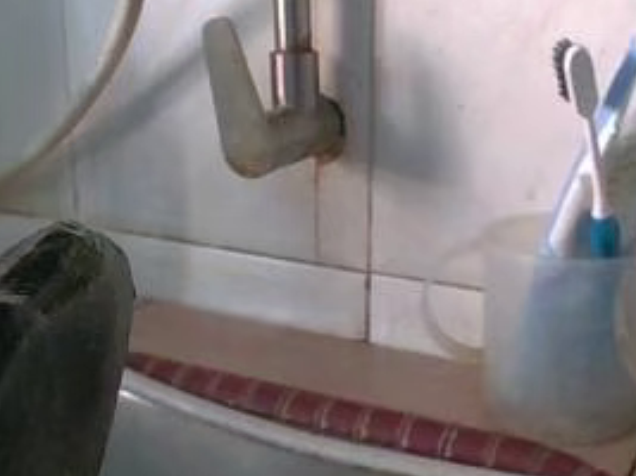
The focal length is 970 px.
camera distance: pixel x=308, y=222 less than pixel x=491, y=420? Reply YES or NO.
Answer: NO
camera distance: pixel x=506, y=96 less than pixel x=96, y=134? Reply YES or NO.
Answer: YES
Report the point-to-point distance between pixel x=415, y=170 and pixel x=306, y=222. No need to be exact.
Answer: 0.07m
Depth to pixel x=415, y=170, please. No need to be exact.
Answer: 0.46m
